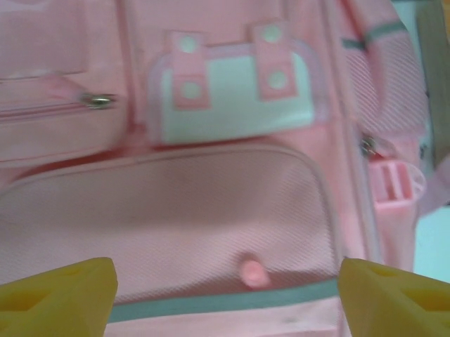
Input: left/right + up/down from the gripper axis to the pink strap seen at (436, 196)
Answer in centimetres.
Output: right: 16.9; down: 4.5
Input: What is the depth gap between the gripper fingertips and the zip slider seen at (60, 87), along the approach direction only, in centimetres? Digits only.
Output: 11.5
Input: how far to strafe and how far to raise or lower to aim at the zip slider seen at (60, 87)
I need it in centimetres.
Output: left: 10.9; up: 4.1
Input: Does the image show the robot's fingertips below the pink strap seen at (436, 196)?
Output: yes
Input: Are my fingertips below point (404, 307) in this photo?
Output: no
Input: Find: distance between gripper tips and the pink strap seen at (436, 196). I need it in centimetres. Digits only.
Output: 21.3
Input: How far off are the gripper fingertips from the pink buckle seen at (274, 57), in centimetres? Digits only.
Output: 14.7
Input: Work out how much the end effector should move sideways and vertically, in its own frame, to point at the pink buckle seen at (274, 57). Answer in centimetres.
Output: right: 3.2; up: 5.7
